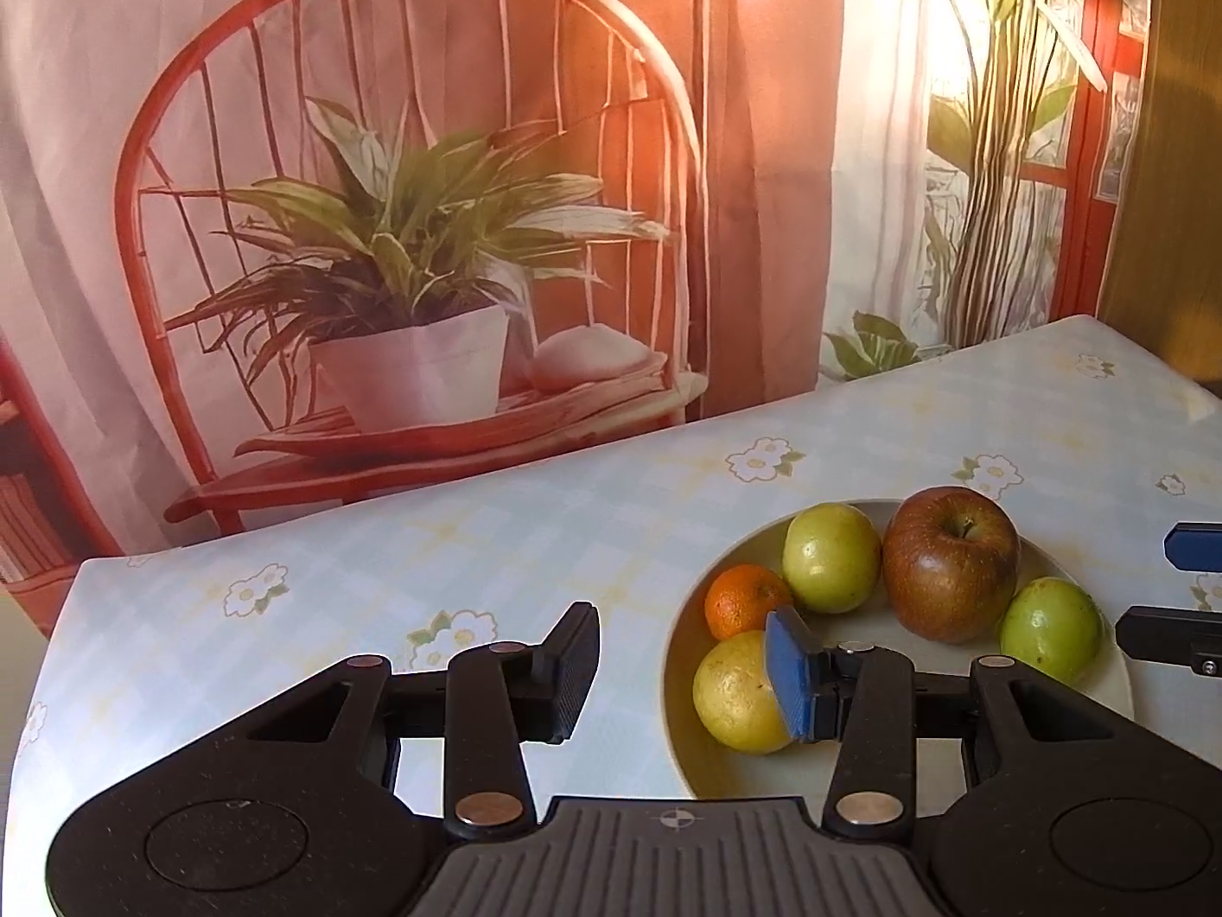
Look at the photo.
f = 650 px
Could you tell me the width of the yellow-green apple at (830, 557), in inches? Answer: 1.7 inches
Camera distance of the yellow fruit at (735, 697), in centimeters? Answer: 21.1 centimeters
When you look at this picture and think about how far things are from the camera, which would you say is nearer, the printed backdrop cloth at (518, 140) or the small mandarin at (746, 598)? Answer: The small mandarin
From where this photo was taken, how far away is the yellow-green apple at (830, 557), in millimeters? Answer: 260 millimeters
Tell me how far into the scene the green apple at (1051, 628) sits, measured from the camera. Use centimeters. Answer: 21.8 centimeters
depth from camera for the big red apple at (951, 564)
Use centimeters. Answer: 23.4 centimeters
